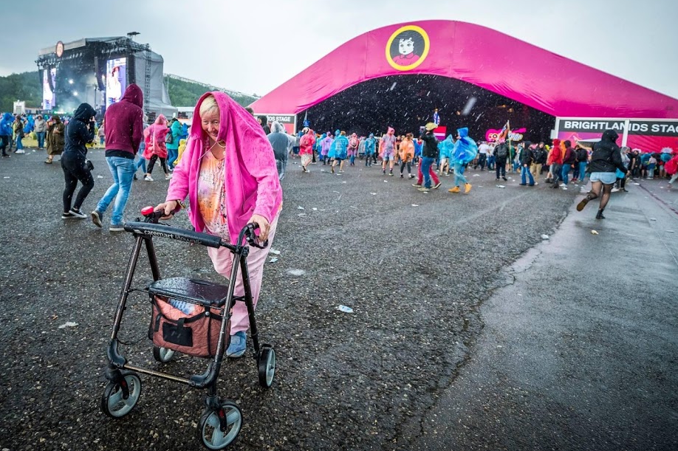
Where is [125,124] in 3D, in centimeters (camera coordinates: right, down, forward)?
(-285, -136, 542)

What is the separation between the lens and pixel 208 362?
98.2 inches

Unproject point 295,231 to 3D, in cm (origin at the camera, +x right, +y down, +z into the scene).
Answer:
(-63, 8, 585)

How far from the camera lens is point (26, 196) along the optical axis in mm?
7480

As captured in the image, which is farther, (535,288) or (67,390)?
(535,288)

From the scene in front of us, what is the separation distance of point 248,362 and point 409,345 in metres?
1.09

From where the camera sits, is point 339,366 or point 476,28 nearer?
point 339,366

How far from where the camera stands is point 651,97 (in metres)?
19.8

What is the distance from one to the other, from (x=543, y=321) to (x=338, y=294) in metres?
1.71

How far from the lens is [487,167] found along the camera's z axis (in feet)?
84.8

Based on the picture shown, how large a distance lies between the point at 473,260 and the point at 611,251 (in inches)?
94.1

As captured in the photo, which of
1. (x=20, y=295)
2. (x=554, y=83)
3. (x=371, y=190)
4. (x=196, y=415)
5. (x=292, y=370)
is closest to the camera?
(x=196, y=415)

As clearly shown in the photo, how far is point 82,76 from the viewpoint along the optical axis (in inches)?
1831

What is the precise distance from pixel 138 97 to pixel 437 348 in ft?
17.7

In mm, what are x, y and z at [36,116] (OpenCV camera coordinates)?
(-15510, -5580, 20820)

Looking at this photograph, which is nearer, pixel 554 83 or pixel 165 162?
pixel 165 162

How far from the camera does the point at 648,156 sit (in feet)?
69.5

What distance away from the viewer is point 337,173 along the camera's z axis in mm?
16740

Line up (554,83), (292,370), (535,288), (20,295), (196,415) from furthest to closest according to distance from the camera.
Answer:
1. (554,83)
2. (535,288)
3. (20,295)
4. (292,370)
5. (196,415)

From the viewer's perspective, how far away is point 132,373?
202 cm

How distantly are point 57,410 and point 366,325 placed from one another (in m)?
1.92

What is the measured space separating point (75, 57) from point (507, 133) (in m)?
48.8

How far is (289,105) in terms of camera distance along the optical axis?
28696 millimetres
